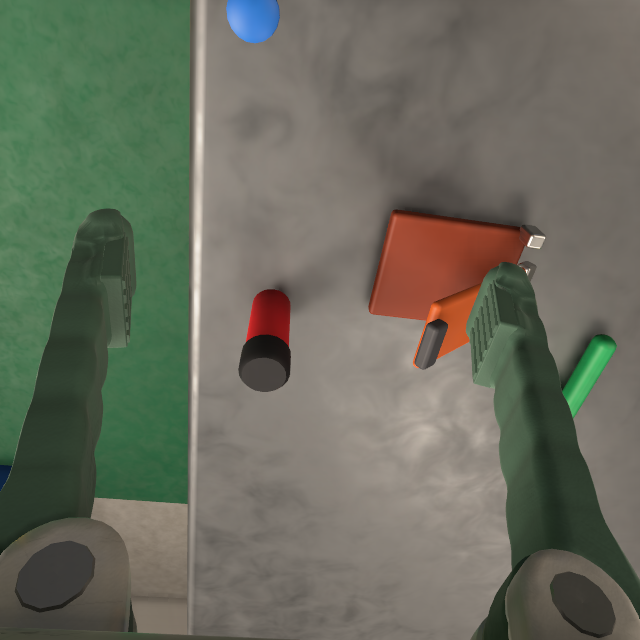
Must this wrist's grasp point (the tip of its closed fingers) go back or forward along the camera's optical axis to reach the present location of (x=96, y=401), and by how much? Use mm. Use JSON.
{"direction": "back", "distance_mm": 70}

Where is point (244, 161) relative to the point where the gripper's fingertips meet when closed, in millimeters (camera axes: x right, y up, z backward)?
(-56, 108, -197)

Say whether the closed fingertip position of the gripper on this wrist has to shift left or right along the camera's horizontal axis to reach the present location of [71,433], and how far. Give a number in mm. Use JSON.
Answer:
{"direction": "left", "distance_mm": 42}

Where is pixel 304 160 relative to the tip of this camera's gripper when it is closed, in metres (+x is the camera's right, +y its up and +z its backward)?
(-0.009, 0.109, -0.198)

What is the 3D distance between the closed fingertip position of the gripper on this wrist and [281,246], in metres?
0.244

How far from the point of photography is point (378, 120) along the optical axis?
359 mm

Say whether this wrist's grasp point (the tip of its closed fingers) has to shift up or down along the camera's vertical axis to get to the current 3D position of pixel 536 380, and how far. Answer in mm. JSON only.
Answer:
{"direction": "down", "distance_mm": 33}

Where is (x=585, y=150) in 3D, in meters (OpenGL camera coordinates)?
(0.211, 0.135, -0.376)

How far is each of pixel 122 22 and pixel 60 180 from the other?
1.325ft

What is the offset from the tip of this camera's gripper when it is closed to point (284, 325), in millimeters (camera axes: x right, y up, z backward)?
(-27, -21, -223)

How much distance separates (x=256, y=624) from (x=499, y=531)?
43.0 centimetres

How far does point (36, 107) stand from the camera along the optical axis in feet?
3.562

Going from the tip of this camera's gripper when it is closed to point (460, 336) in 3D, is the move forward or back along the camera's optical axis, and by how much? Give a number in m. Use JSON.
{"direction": "forward", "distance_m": 0.186}

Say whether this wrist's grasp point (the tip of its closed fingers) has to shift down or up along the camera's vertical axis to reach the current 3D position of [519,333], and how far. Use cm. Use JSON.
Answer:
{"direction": "down", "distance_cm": 2.1}

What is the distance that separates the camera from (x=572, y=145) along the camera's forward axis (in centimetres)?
37.4

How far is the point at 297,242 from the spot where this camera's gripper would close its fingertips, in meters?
0.242

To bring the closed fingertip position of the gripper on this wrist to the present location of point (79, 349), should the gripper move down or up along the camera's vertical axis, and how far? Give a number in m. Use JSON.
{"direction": "down", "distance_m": 0.023}

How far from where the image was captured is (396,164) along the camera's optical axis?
1.239ft

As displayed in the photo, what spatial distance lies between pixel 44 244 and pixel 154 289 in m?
0.302

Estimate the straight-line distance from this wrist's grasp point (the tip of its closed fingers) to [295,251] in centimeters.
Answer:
24.5
